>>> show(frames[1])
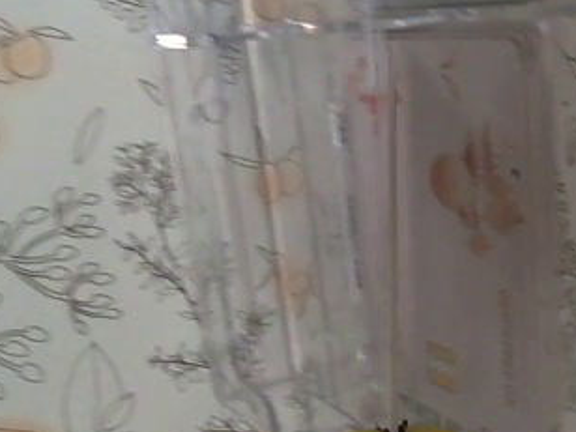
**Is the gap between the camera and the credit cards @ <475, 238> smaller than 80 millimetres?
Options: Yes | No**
No

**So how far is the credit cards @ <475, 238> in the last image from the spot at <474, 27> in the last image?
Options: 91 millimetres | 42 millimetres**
42 millimetres

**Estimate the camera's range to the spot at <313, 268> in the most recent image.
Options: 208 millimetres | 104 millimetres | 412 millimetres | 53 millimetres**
208 millimetres

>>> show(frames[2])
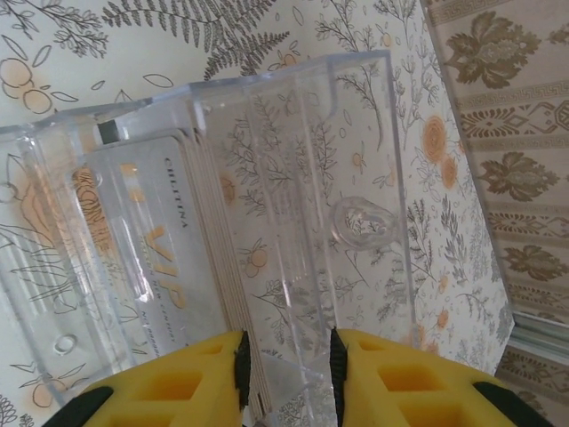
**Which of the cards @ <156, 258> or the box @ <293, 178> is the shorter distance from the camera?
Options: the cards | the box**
the cards

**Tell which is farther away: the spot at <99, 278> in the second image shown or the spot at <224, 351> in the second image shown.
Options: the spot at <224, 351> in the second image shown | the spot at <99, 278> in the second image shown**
the spot at <99, 278> in the second image shown

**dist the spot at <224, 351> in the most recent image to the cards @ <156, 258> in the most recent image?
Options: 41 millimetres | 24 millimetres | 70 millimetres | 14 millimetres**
41 millimetres

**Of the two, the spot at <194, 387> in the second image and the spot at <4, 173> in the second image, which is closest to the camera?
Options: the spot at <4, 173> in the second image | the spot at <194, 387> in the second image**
the spot at <194, 387> in the second image

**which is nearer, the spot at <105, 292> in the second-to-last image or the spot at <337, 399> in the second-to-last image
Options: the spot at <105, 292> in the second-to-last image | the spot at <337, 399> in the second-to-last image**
the spot at <105, 292> in the second-to-last image

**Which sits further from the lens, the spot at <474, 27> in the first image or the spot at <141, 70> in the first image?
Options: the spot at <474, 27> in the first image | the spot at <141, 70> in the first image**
the spot at <141, 70> in the first image

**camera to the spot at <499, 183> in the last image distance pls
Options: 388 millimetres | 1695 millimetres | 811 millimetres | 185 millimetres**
388 millimetres

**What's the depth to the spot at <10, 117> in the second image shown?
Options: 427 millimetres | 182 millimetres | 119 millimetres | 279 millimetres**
119 millimetres

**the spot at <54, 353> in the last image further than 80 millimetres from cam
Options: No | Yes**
Yes

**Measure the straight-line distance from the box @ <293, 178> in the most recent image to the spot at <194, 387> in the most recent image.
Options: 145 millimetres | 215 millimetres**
145 millimetres

